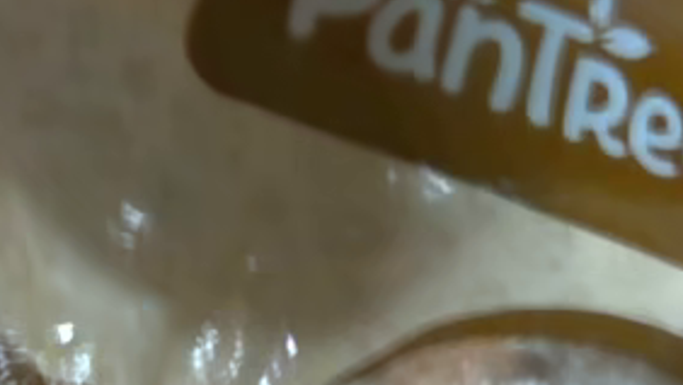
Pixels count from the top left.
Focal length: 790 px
1. What's the camera depth reading for the surface at (115,1)? In centimeters, please. Tell me briefly.
8.1 centimetres or so.
2. What's the camera depth reading for the surface at (458,267)? In centimeters, please. Tell me briefly.
8.6 centimetres or so.
3. What's the camera depth reading for the surface at (597,231)? In centimeters, please. Tell me briefly.
8.6 centimetres or so.
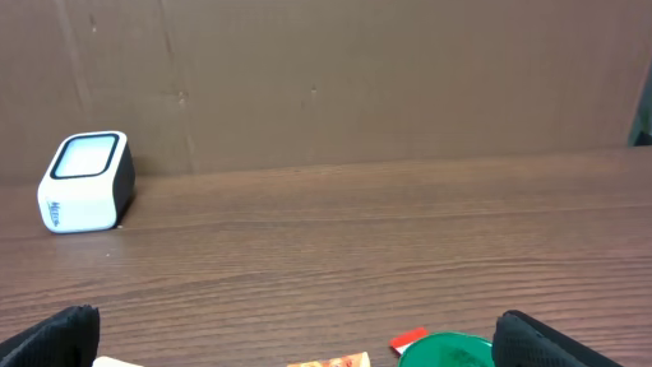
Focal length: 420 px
4. What's the camera depth reading for the surface at (169,19)? In centimeters, please. Tell me briefly.
53.7 centimetres or so.
5. What's the camera depth reading for the surface at (551,286)? In centimeters, please. Tell me briefly.
37.5 centimetres or so.
6. What's the camera depth reading for the surface at (317,177)? In centimeters, please. Tell me briefly.
59.4 centimetres or so.
